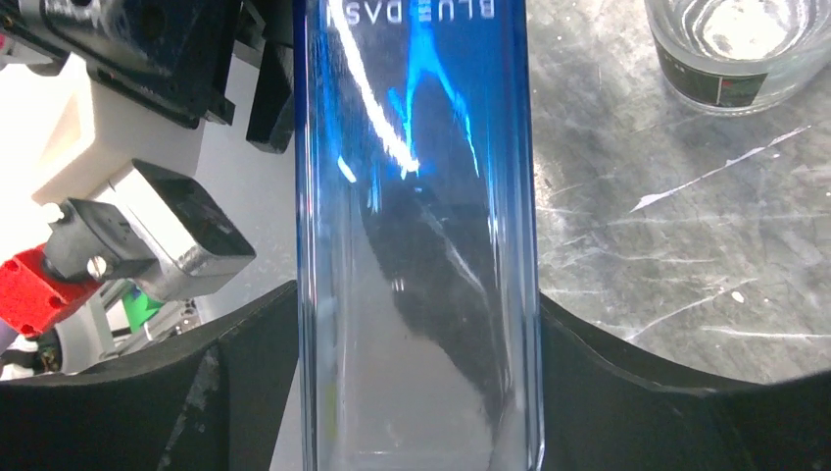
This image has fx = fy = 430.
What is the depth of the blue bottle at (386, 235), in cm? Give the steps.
True size ≈ 5.9 cm
Edge pixels: (299, 238), (534, 231)
Size in the image = √((534 - 299)² + (238 - 231)²) = 235 px
Distance = focal length × true size / size in the image = 430 × 5.9 / 235 = 10.8 cm
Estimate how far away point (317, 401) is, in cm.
10.4
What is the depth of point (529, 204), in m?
0.106
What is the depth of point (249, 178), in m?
0.569
